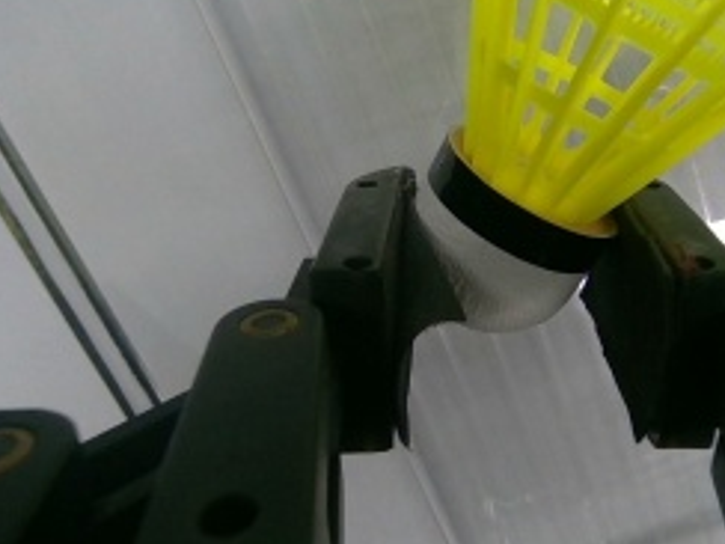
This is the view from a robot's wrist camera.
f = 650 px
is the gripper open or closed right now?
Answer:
it's partly open, with its jaws apart around the object between them.
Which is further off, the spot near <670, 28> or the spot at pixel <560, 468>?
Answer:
That's the spot at pixel <560, 468>.
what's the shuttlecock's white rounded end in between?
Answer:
the two dark gripper jaws
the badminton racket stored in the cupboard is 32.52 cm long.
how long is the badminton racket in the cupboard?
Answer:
32.52 cm
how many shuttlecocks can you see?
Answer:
just one
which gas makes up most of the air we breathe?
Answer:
nitrogen
